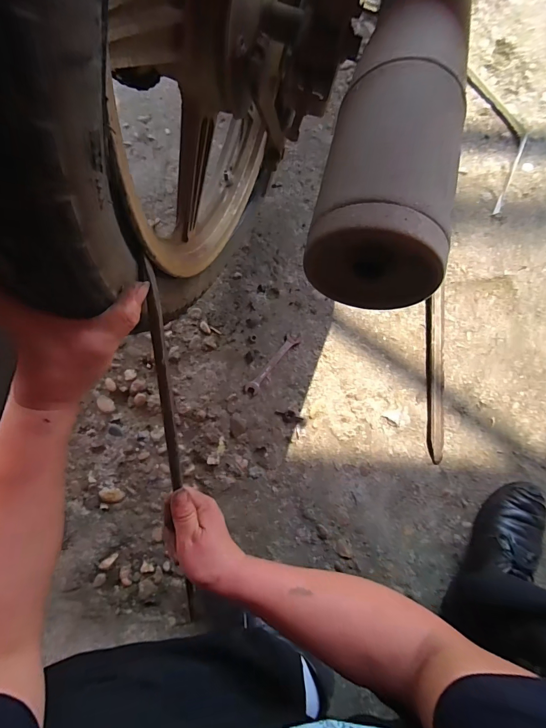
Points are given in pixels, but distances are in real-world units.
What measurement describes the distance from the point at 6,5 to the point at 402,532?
2.339 feet

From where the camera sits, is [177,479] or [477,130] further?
[477,130]

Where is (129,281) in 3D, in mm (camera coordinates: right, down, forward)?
(-105, -61, 259)

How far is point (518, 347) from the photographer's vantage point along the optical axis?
2.133 ft

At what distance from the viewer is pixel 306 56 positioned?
0.304 meters

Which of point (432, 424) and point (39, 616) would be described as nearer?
point (39, 616)

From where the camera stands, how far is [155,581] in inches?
23.13

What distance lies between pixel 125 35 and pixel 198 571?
424mm

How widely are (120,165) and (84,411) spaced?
20.27 inches

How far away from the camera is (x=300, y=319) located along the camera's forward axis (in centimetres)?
64.6

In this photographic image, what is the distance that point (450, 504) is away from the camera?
2.034 feet

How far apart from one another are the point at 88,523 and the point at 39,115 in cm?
62.8

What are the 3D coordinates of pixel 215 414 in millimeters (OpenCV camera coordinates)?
(-101, 89, 619)

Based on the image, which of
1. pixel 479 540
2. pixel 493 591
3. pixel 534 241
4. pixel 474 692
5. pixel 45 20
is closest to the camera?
pixel 45 20

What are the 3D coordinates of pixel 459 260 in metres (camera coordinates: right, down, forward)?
(0.346, -0.191, 0.652)

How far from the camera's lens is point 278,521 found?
0.607 m

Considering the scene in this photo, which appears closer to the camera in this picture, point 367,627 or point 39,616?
point 39,616

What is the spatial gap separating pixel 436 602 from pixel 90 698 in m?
0.546

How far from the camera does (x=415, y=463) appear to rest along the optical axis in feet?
2.042

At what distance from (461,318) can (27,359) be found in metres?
0.664

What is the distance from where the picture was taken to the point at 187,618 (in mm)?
592

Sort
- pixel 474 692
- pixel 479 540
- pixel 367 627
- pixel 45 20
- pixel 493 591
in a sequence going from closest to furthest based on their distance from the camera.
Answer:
pixel 45 20 < pixel 474 692 < pixel 367 627 < pixel 493 591 < pixel 479 540

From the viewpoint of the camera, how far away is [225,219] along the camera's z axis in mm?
504
